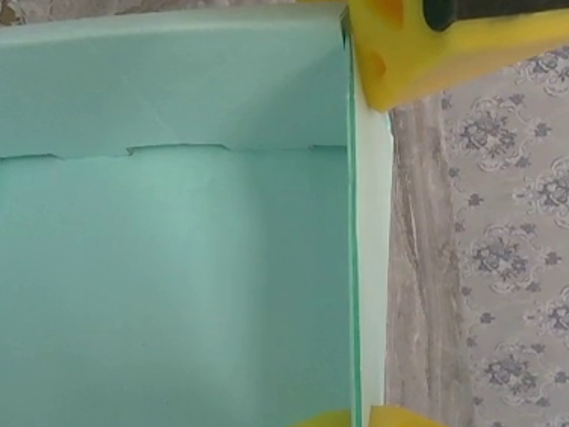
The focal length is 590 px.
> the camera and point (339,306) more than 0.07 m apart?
Yes
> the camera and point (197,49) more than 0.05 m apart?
Yes
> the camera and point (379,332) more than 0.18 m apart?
No
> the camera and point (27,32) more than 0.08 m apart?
Yes
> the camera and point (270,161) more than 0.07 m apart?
Yes
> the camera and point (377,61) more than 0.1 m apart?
No
